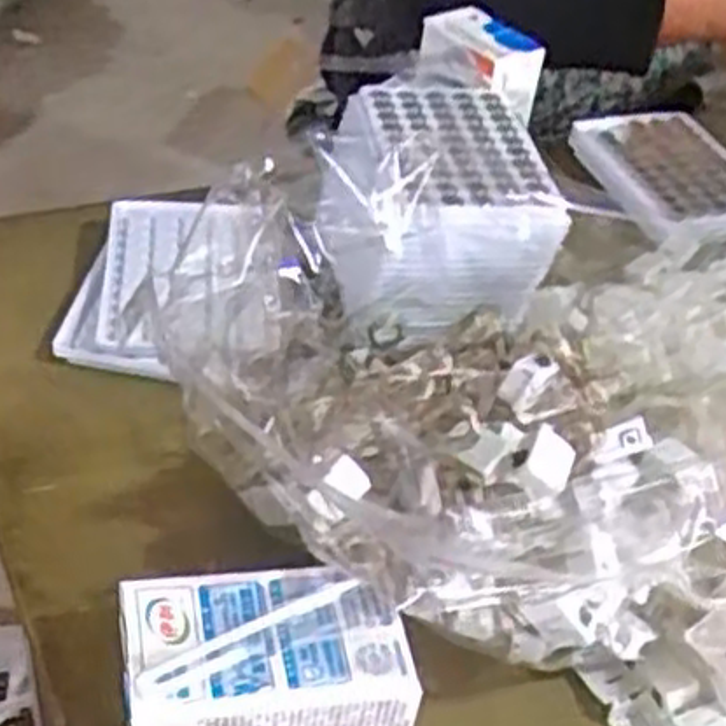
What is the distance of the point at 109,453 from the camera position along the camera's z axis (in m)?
0.53

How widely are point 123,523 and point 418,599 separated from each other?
0.15 meters

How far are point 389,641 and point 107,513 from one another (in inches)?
6.09

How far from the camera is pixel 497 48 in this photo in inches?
26.05

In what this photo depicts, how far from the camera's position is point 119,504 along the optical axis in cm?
51.1

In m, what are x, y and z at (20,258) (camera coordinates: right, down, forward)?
(-0.187, -0.057, 0.626)

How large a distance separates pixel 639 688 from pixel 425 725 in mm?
90

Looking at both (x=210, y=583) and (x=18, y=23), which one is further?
(x=18, y=23)

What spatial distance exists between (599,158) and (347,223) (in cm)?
39.8

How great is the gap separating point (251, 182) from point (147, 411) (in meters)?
0.21

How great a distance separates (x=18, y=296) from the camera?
0.59 m

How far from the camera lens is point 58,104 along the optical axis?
1.88m

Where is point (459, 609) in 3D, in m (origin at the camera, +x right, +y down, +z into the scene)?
(0.036, 0.093, 0.425)

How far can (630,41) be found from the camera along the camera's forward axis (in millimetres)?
815

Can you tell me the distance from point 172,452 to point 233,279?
0.17 m

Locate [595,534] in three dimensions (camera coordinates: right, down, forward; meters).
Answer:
(0.087, 0.065, 0.429)

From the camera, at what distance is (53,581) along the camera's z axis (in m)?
0.48

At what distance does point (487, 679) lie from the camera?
18.28 inches

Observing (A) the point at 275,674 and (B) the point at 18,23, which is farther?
(B) the point at 18,23

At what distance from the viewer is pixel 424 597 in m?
0.43
